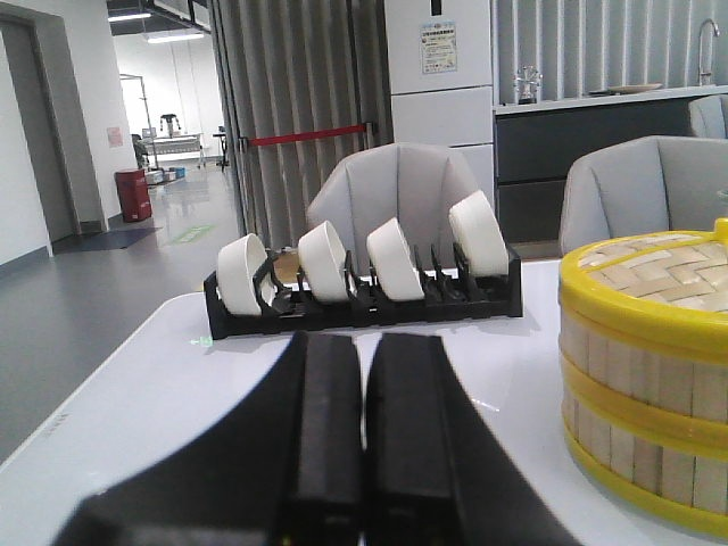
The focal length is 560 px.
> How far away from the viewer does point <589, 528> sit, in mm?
358
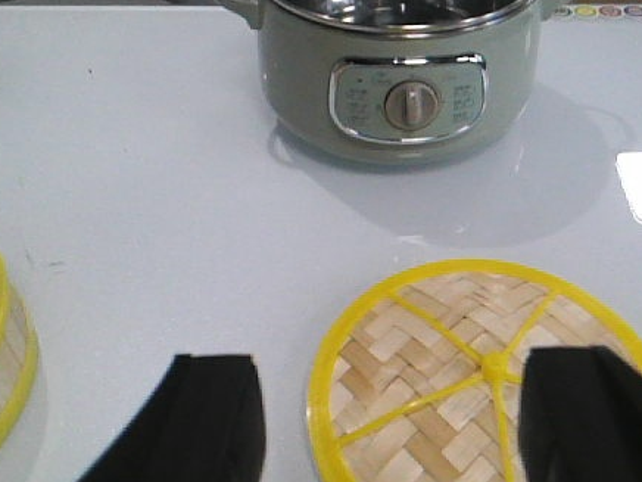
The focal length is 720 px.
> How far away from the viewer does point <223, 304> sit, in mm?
522
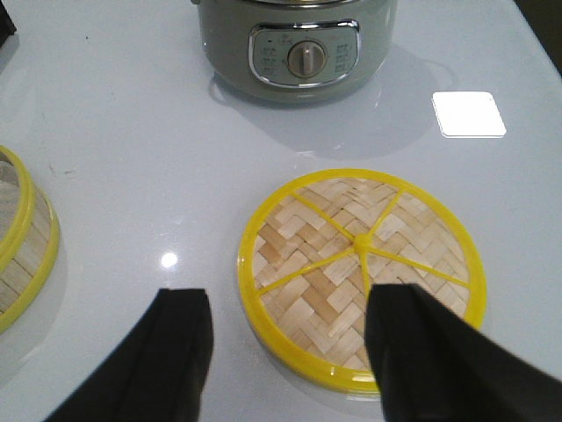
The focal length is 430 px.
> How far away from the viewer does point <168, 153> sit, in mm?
501
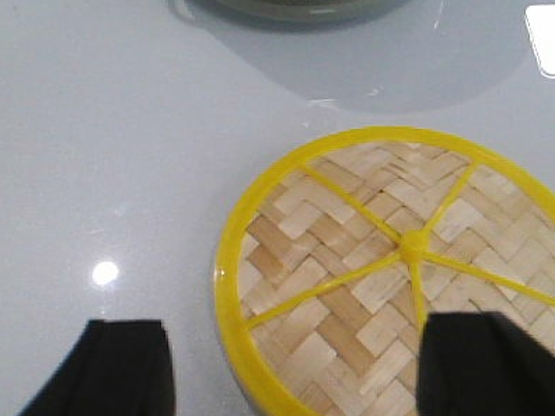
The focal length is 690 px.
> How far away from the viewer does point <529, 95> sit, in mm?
499
